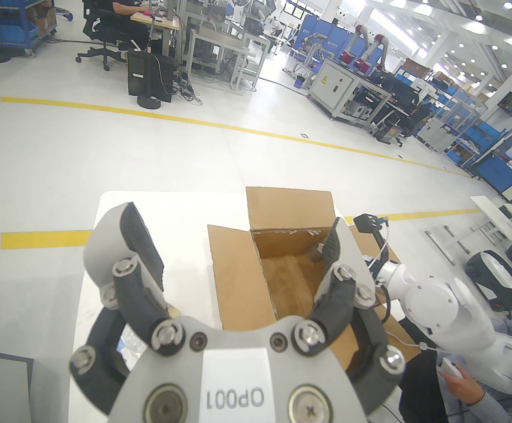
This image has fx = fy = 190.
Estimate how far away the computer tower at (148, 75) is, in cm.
202.5
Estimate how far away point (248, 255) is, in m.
0.421
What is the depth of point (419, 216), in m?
2.649
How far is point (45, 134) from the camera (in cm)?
139.1
